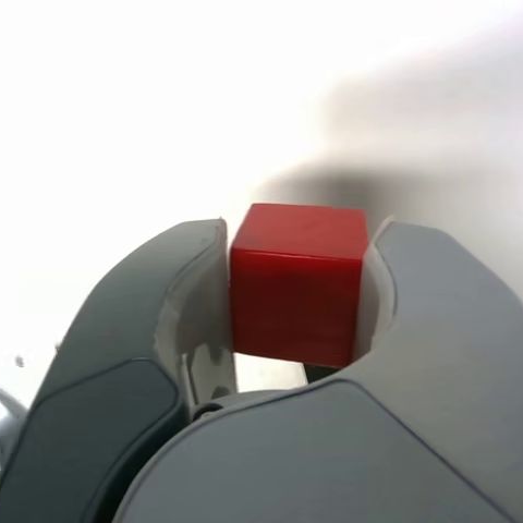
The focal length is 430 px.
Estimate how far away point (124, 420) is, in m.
0.07
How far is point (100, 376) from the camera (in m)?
0.07
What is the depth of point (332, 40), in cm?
20.7
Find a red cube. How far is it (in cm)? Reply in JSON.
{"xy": [299, 283], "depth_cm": 11.5}
